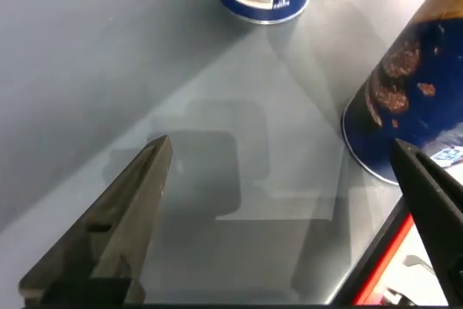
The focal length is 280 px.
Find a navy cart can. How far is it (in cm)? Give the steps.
Location: (264, 12)
Edge pixels: (232, 12), (301, 12)
Size in the image = 301 - 232 = 69 px
Real size ≈ 4.7 cm
Distance from the camera = focal length * real size / size in the image = 280 * 4.7 / 69 = 19.1 cm
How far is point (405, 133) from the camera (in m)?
0.116
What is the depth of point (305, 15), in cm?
19.8
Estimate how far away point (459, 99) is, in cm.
9.0
